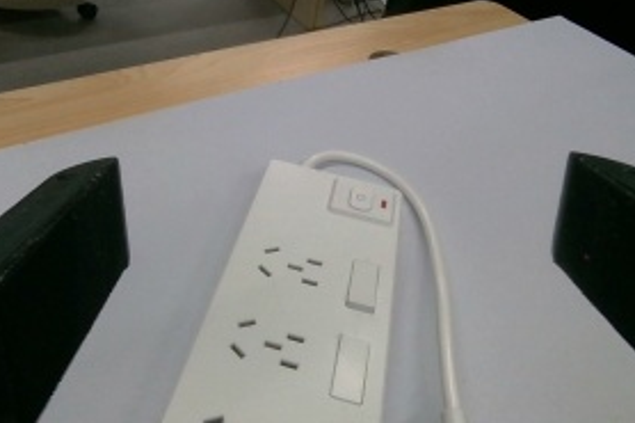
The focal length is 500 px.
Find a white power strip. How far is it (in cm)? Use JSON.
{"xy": [286, 362], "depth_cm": 21.6}
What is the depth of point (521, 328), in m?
0.270
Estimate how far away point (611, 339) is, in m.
0.270
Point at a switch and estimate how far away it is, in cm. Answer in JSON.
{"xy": [352, 348], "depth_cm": 22.4}
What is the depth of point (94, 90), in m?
0.421
